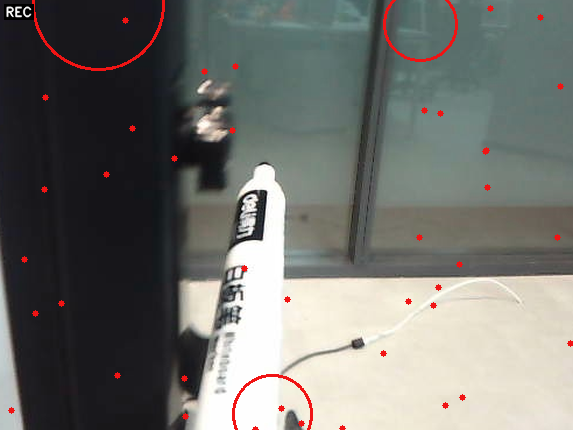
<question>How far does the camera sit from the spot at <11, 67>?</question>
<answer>About 0.3 ft</answer>
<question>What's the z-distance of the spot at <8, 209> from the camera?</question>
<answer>About 0.3 ft</answer>
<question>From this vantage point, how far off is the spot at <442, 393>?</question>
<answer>About 4.5 ft</answer>
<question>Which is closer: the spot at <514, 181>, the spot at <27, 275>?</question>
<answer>The spot at <27, 275></answer>
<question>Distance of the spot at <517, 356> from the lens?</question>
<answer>About 5.1 ft</answer>
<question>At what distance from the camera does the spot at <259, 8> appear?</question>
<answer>About 5.0 ft</answer>
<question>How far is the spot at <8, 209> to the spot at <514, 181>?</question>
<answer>About 6.3 ft</answer>
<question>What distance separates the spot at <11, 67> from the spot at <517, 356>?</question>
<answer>About 5.5 ft</answer>
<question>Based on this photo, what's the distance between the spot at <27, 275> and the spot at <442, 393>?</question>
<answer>About 4.7 ft</answer>
